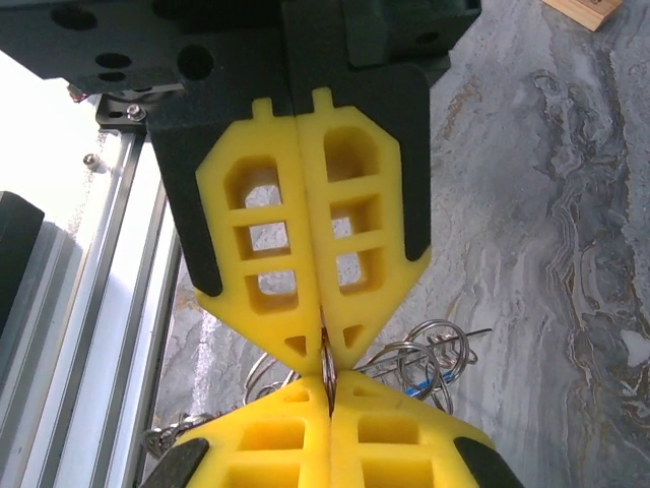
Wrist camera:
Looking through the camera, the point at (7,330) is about 25.3 cm away.
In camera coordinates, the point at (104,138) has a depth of 31.2 cm.
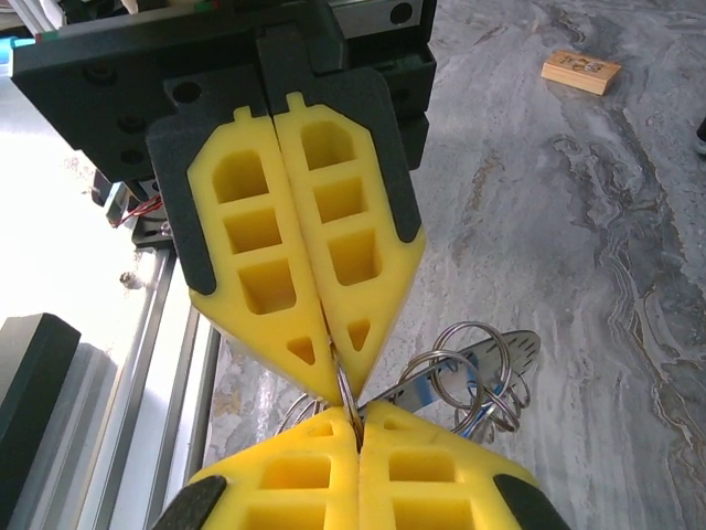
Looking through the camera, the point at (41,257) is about 36.4 cm away.
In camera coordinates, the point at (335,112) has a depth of 9.2 cm.
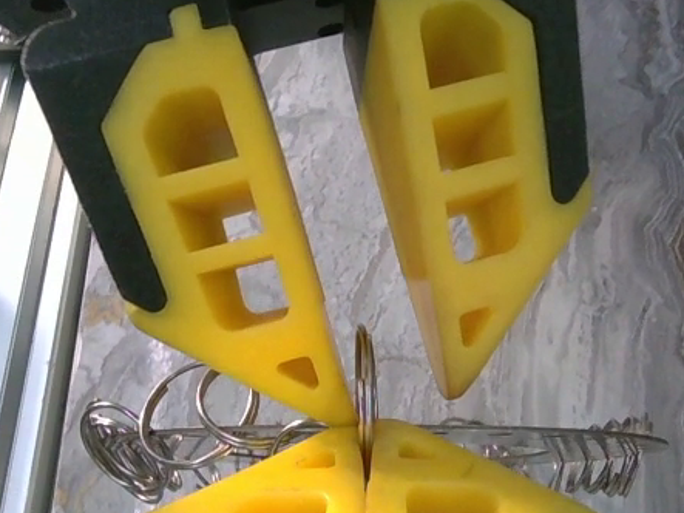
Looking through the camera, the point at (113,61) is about 7.4 cm away.
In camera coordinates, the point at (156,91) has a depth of 7.5 cm.
